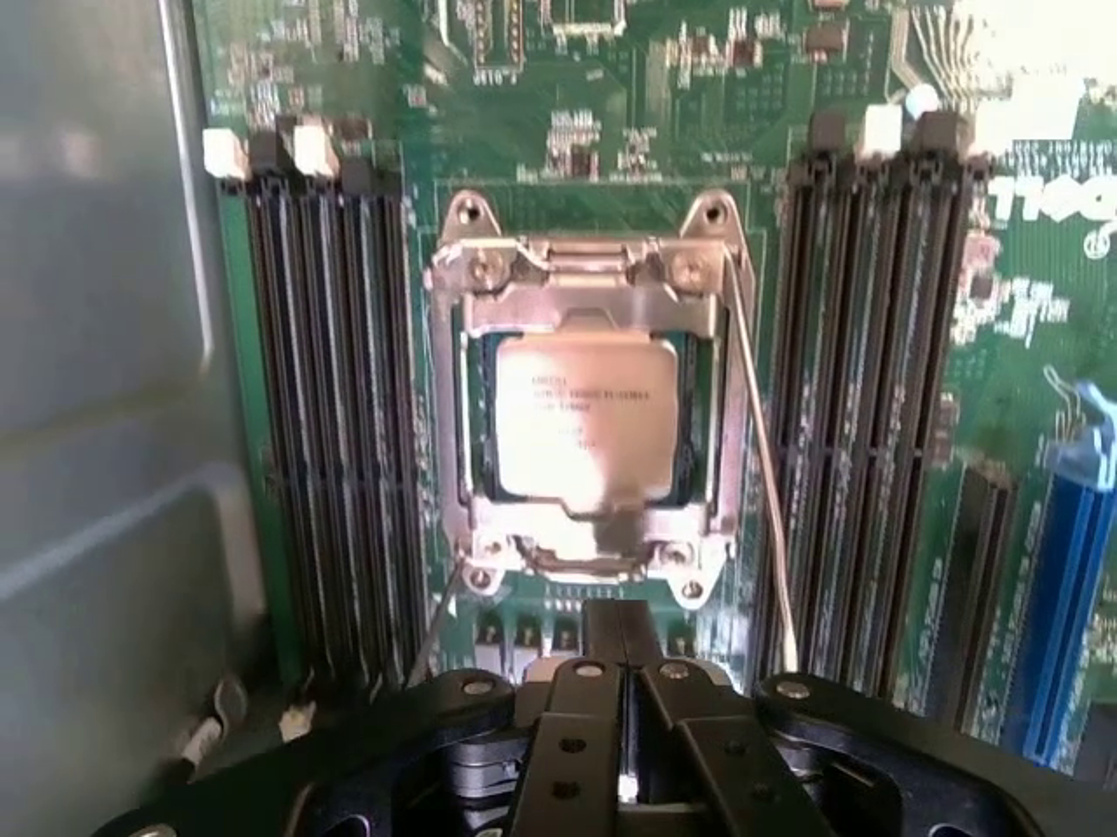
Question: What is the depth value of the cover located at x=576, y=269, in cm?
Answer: 15.5 centimetres

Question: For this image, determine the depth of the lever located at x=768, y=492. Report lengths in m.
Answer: 0.166 metres

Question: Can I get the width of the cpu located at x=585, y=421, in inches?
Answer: 1.7 inches

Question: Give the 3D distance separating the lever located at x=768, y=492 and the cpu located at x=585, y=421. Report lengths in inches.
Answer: 1.9 inches

